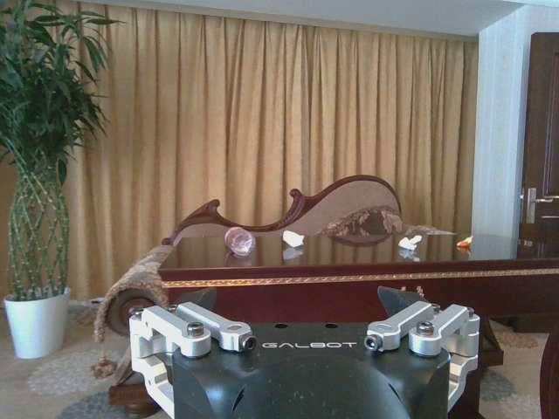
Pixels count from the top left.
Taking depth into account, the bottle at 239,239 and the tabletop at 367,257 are 1.1 ft apart.
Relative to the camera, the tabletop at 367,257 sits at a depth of 2.9 ft.
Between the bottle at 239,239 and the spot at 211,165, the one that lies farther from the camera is the spot at 211,165.
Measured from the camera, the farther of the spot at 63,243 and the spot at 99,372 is the spot at 63,243.
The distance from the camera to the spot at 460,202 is 10.9 ft.
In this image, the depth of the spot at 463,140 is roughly 10.8 ft.
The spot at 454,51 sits 10.6 ft from the camera.
